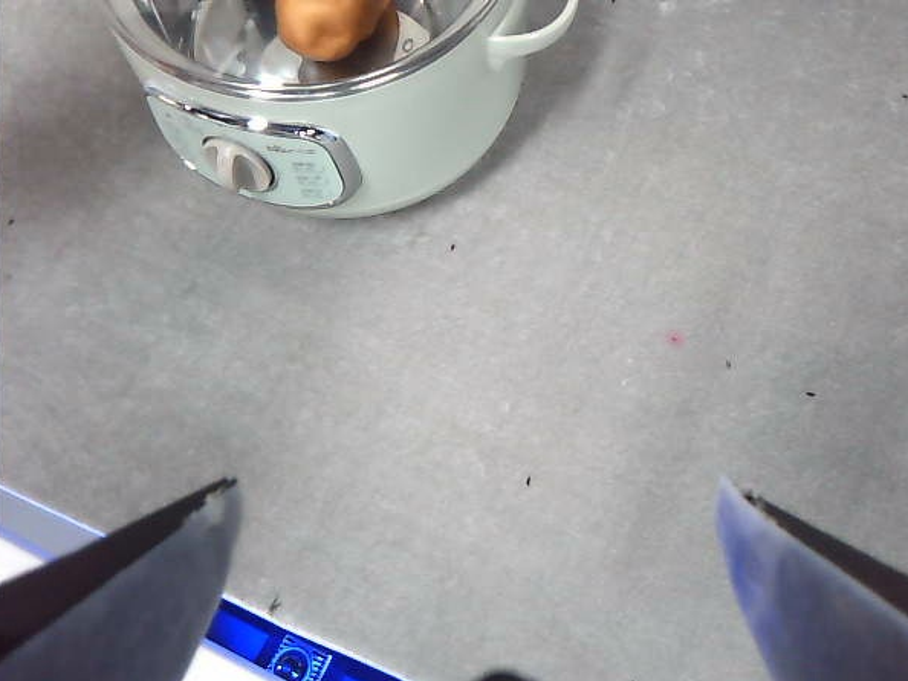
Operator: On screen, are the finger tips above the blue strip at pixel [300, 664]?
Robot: Yes.
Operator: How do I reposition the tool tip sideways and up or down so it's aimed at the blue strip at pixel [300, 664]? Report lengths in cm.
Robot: About 10.8 cm to the left and 22.7 cm down.
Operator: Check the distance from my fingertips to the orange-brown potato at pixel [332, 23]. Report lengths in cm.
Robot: 35.2 cm, roughly.
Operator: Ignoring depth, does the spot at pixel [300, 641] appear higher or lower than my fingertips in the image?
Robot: In the image, the spot at pixel [300, 641] appears lower than the fingertips.
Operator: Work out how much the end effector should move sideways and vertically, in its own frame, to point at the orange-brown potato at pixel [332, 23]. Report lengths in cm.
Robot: To center the orange-brown potato at pixel [332, 23] on the tool axis, the gripper moves 9.1 cm to the left and 11.1 cm up.
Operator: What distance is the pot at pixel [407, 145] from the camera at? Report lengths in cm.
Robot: Roughly 39.5 cm.
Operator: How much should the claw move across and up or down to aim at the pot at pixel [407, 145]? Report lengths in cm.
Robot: Roughly 4.9 cm to the left and 4.6 cm up.
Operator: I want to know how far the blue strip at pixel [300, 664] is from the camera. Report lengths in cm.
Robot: Somewhere near 39.0 cm.
